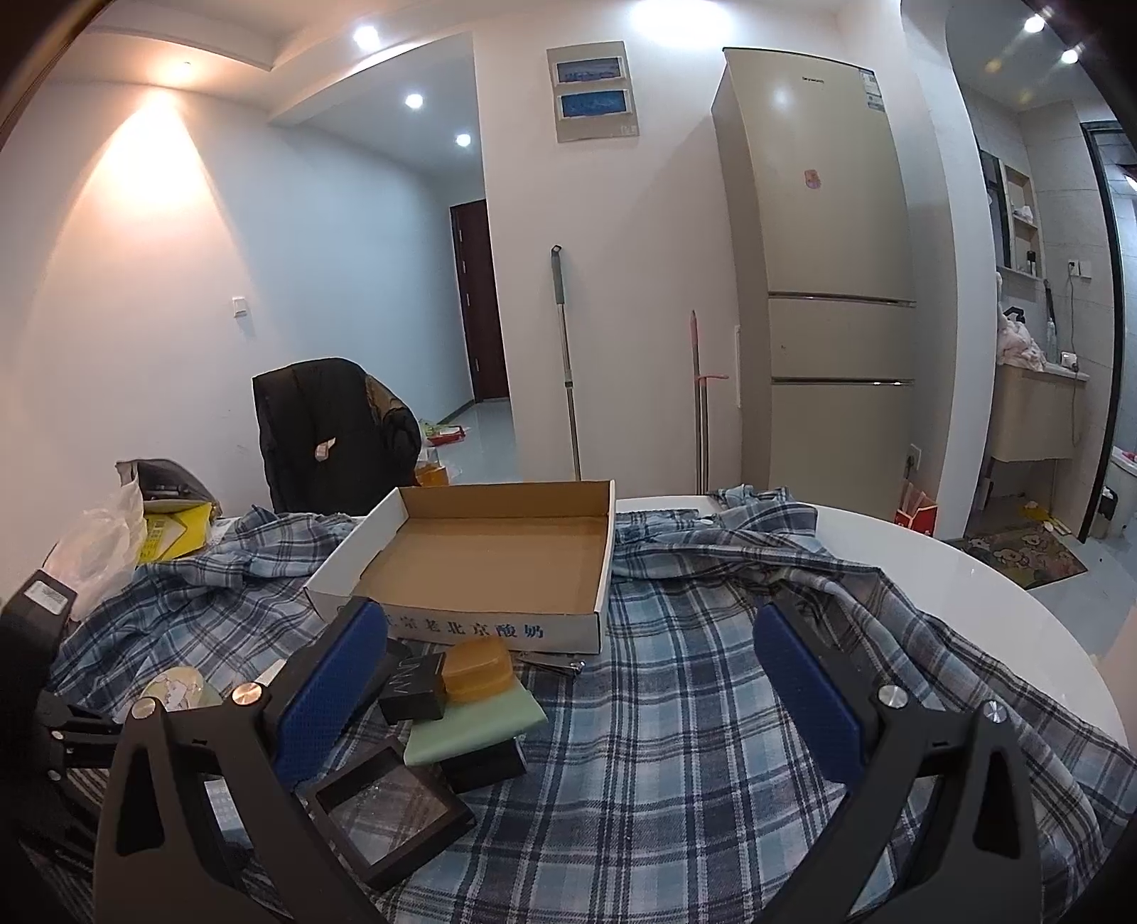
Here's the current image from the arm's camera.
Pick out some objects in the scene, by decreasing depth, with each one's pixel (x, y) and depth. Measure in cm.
1. black jacket: [334, 438]; 140.1 cm
2. beige refrigerator: [817, 207]; 90.6 cm
3. white cardboard box: [526, 565]; 38.0 cm
4. orange soap bar: [474, 670]; 22.4 cm
5. small black box: [415, 689]; 20.9 cm
6. small black box: [491, 765]; 18.1 cm
7. green sponge pad: [463, 728]; 17.4 cm

